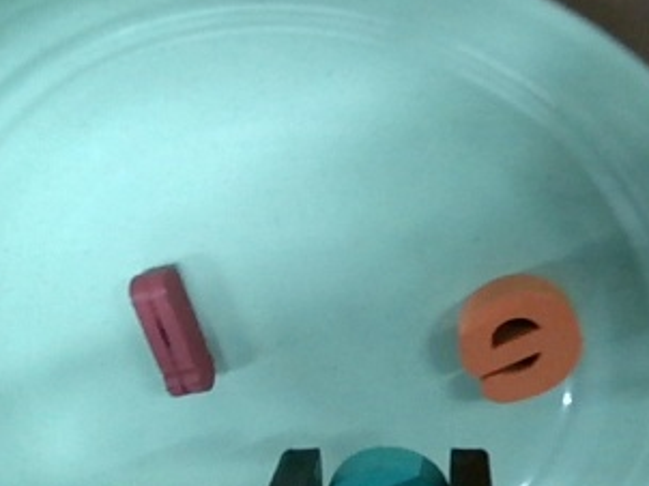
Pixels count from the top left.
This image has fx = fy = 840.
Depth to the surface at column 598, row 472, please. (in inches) 7.1 inches.
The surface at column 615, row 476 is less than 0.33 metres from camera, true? Yes.
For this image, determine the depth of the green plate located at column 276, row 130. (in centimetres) 15.7 centimetres.
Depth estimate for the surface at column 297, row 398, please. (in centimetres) 18.4 centimetres.
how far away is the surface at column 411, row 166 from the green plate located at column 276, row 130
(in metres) 0.026 metres.
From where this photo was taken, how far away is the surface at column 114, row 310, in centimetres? 17.9 centimetres.
